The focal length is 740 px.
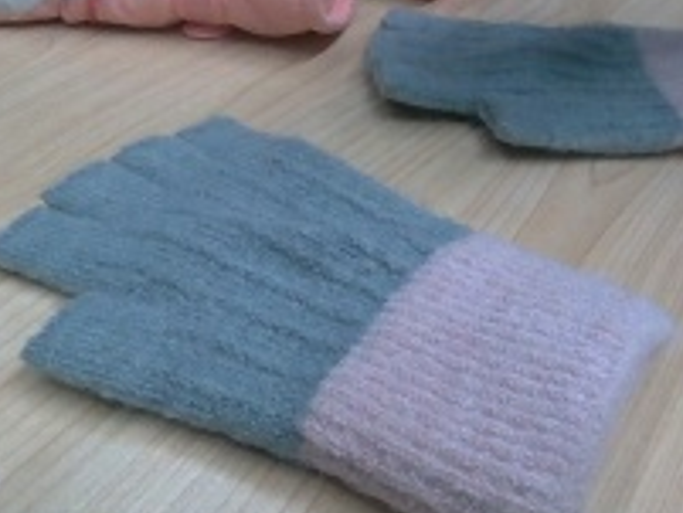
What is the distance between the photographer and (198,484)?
0.143 m

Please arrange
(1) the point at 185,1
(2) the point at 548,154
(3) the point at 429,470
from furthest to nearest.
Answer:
(1) the point at 185,1
(2) the point at 548,154
(3) the point at 429,470

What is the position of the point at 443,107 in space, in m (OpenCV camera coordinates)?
(0.035, -0.053, 0.272)

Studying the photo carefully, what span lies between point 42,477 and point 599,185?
190mm

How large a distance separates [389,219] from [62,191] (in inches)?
3.62

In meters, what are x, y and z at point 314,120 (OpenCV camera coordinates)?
(-0.010, -0.048, 0.268)

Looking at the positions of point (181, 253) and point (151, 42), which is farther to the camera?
point (151, 42)

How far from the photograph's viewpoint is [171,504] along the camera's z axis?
13.9cm

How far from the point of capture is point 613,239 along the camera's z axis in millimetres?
224

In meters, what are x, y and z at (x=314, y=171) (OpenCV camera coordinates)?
(-0.008, -0.024, 0.217)

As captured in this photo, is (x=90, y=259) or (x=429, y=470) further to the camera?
(x=90, y=259)

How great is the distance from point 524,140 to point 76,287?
15.4cm

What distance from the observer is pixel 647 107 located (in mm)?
271

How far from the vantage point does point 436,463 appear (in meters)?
0.134

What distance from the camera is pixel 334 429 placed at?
0.465 ft

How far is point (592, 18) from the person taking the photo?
0.370 meters

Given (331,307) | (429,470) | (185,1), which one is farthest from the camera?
(185,1)

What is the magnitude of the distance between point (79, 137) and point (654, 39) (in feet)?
0.748

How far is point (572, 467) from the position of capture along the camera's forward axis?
0.132m

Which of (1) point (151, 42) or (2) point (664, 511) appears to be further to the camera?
(1) point (151, 42)

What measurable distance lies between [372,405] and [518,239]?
0.310 ft

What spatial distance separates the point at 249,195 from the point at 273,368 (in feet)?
0.221

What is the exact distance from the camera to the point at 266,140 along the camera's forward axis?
0.769 ft
